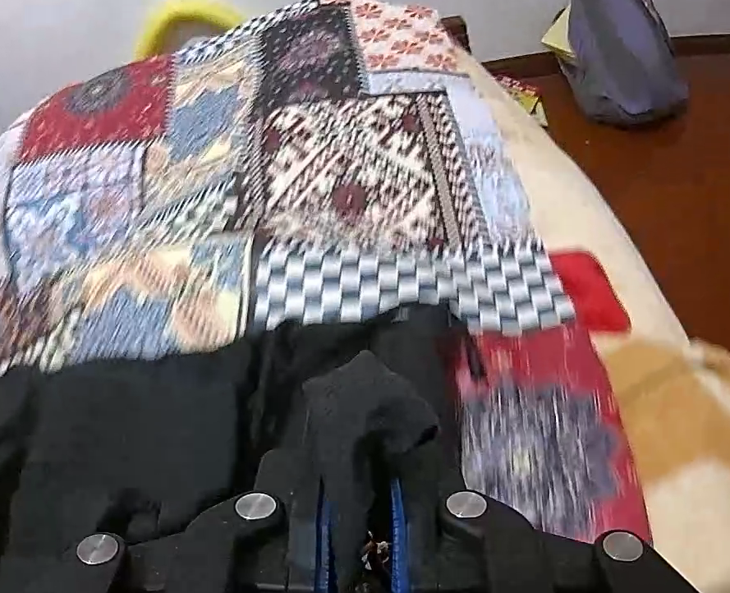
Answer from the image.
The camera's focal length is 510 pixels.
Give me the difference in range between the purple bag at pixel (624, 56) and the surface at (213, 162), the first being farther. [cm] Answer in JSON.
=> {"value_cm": 53.6}
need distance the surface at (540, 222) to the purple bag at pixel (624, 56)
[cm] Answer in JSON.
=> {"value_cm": 99.4}
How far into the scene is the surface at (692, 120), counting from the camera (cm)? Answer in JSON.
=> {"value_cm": 114.9}
